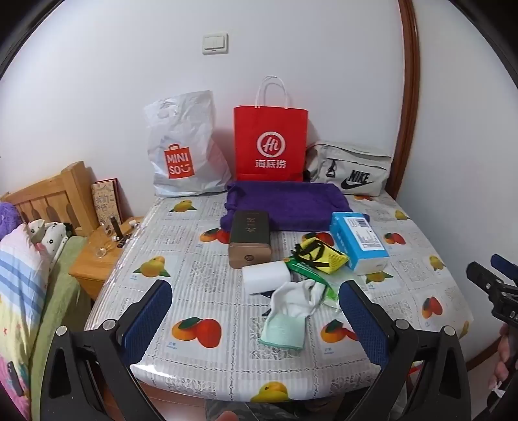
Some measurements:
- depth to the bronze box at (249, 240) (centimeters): 37
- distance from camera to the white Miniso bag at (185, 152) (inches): 20
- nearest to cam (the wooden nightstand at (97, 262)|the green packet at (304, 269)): green packet
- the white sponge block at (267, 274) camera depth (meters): 0.33
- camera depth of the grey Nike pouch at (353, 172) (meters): 0.62
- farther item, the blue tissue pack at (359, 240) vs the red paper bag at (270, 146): red paper bag
